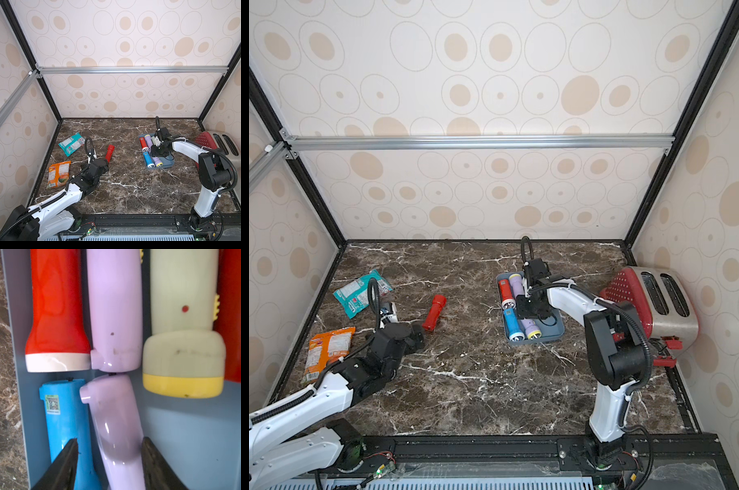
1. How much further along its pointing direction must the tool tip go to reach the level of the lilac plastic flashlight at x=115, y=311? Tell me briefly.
About 2.5cm, forward only.
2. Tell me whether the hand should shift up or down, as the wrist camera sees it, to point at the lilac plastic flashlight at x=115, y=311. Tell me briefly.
Up in the wrist-cam view.
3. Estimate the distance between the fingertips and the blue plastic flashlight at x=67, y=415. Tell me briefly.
Approximately 4.0cm.
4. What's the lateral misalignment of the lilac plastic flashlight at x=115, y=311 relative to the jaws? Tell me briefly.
0.3cm to the right, approximately.
